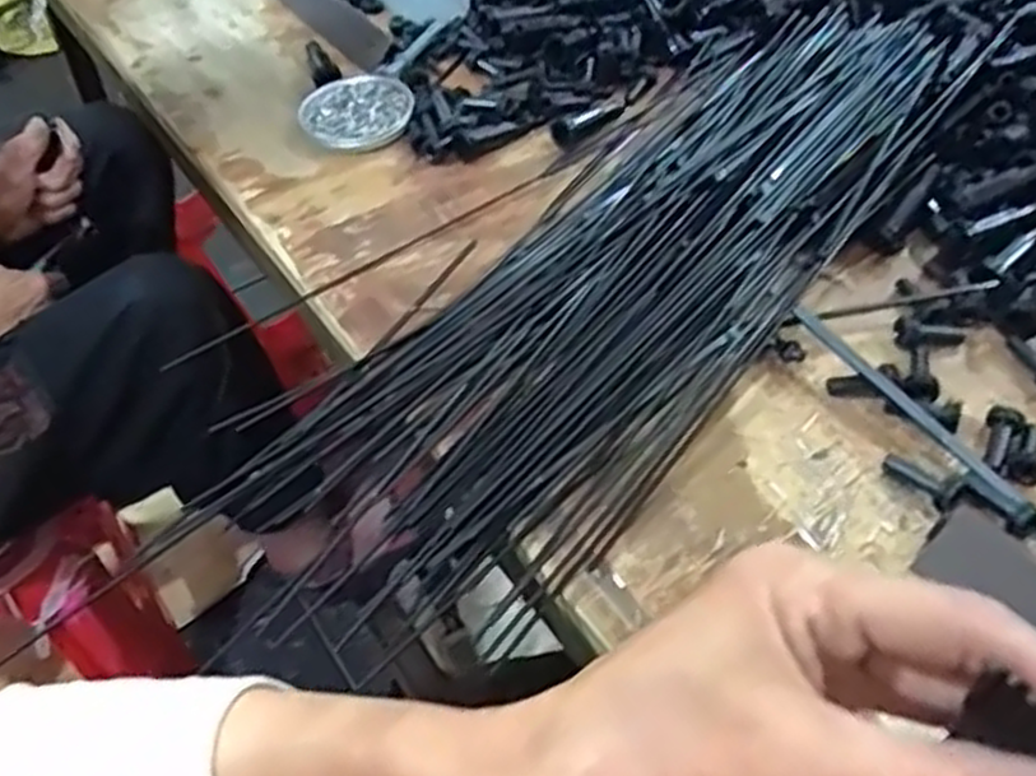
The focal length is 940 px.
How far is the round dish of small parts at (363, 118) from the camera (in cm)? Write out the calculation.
Opposite edges: (300, 127), (415, 100)
Actual span: about 9.4 cm
Span in pixels = sqrt((415 - 300)^2 + (127 - 100)^2) = 118 px
Depth = focal length * actual span / span in pixels = 940 * 9.4 / 118 = 74.9 cm
